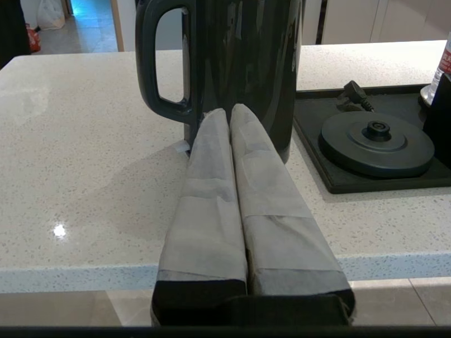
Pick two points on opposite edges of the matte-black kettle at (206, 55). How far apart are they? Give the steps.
True span ≈ 17.2 cm
Opposite edges: (136, 47), (297, 66)
Span in the image = √((297 - 136)² + (66 - 47)²) = 162 px
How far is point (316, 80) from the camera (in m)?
0.708
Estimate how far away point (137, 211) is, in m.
0.422
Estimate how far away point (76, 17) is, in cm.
491.7
